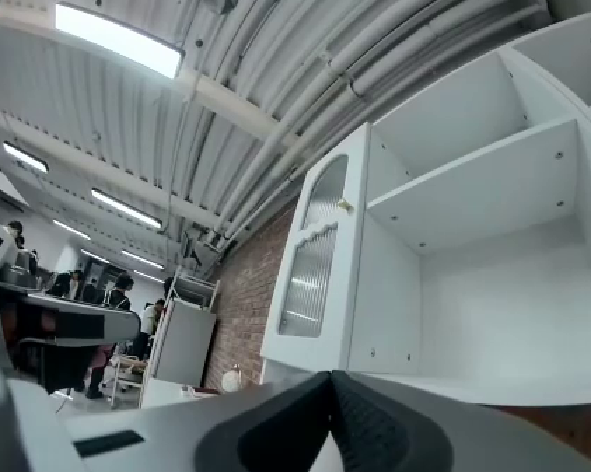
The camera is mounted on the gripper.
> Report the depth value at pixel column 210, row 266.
Maybe 12.5 ft.
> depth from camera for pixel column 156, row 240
13.0 ft from the camera.
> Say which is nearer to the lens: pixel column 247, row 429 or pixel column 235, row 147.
The nearer one is pixel column 247, row 429.
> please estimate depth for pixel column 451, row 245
Somewhere near 1.4 ft.
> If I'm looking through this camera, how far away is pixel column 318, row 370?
Roughly 1.0 ft from the viewpoint.
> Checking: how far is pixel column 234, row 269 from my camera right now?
It's 8.9 ft away.
